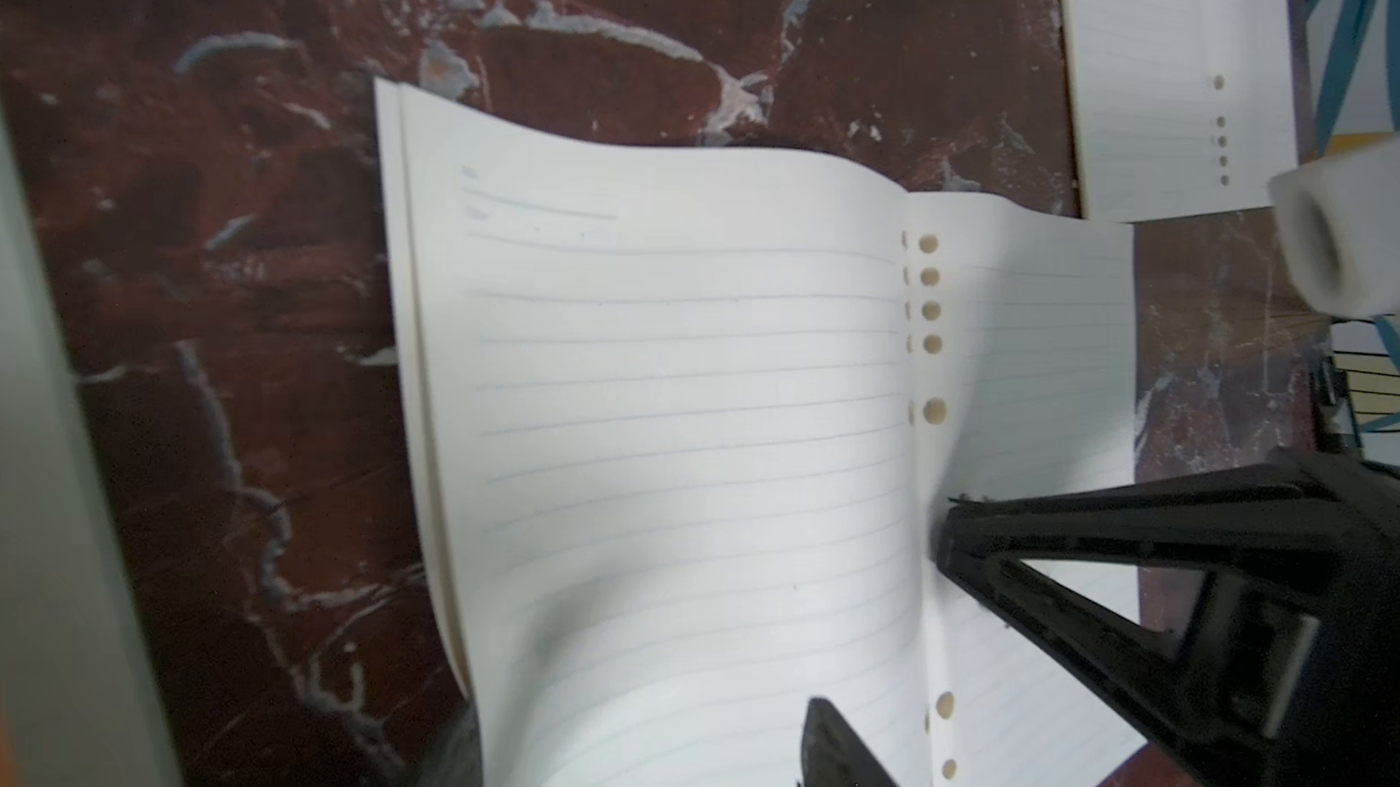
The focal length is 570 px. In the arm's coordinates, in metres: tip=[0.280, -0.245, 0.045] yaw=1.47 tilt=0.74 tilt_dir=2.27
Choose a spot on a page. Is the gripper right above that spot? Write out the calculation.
Page: at (1027, 321)
Spot straight below the gripper: (574, 667)
Error right in the picture: about 0.177 m
Error up in the picture: about 0.081 m
Picture right, in the arm's axes = (cos(yaw), sin(yaw)) = (cos(1.47), sin(1.47)) = (0.101, 0.995)
Picture up, in the arm's axes = (-sin(yaw), cos(yaw)) = (-0.995, 0.101)
Move = error right * picture right + error up * picture up = 0.177 * (0.101, 0.995) + 0.081 * (-0.995, 0.101) = (-0.063, 0.184) m
Target = tip + move = (0.280, -0.245) + (-0.063, 0.184) = (0.217, -0.061) m
Distance to move = sqrt((-0.063)^2 + 0.184^2) = 0.194 m
Lined up (within 0.02 m)? 0.194 >= 0.02, so no
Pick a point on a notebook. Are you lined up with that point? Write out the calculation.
Notebook: at (725, 353)
Spot straight below the gripper: (574, 667)
Error right in the picture: about 0.037 m
Error up in the picture: about 0.062 m
Picture right, in the arm's axes = (cos(yaw), sin(yaw)) = (cos(1.47), sin(1.47)) = (0.101, 0.995)
Picture up, in the arm's axes = (-sin(yaw), cos(yaw)) = (-0.995, 0.101)
Move = error right * picture right + error up * picture up = 0.037 * (0.101, 0.995) + 0.062 * (-0.995, 0.101) = (-0.058, 0.043) m
Target = tip + move = (0.280, -0.245) + (-0.058, 0.043) = (0.222, -0.202) m
Distance to move = sqrt((-0.058)^2 + 0.043^2) = 0.072 m
Lined up (within 0.02 m)? 0.072 >= 0.02, so no
